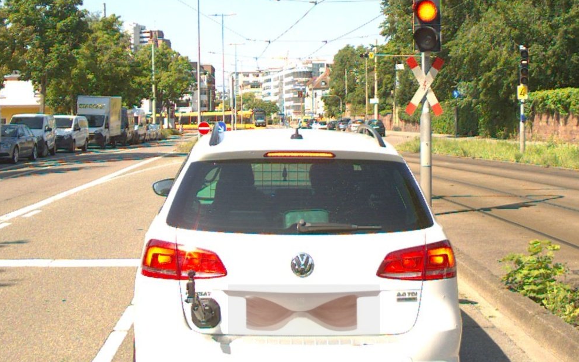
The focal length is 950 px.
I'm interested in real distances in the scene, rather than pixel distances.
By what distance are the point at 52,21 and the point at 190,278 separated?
52.7 metres

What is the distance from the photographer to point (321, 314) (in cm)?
461

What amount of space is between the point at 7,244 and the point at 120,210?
451 centimetres

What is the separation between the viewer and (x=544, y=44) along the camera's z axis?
50.8 meters

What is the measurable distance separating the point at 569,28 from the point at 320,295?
48842 millimetres

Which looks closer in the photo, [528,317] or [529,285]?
[528,317]

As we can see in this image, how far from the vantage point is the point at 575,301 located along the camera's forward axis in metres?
7.94

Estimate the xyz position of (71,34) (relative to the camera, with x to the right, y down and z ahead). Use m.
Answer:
(-12.82, -8.17, 55.25)

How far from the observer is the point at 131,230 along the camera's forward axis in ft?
43.0

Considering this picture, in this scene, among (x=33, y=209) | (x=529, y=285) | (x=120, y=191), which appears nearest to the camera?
(x=529, y=285)

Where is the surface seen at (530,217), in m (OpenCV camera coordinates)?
(3.33, 0.47, 13.23)

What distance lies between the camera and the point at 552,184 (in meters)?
19.7

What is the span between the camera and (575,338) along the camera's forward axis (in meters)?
6.15

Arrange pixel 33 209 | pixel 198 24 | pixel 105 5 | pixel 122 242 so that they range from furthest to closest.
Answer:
pixel 105 5 > pixel 198 24 > pixel 33 209 > pixel 122 242

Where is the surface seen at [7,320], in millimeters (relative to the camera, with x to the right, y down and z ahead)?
(-2130, 1004, 7235)

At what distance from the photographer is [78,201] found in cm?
1801

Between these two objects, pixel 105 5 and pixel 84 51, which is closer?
pixel 84 51

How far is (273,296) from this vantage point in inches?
176

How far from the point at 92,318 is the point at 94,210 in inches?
353

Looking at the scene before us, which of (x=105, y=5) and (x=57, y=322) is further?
(x=105, y=5)

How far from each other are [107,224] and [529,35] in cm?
4145

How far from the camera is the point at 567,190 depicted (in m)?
17.7

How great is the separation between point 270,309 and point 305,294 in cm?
35
